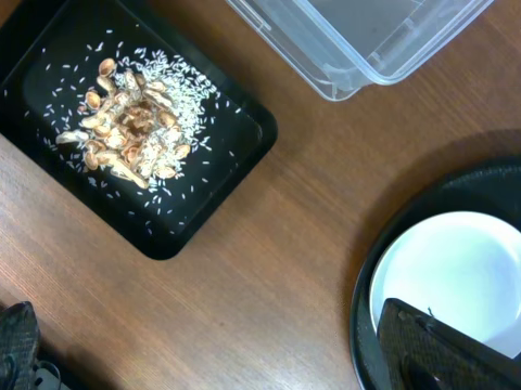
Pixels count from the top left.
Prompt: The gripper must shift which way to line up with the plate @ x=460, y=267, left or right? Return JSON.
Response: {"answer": "right"}

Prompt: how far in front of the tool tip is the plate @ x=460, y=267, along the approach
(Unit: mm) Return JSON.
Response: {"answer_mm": 241}

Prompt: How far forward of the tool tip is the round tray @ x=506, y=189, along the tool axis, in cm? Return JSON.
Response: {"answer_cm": 27.2}

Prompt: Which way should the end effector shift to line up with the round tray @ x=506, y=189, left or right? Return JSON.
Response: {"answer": "right"}

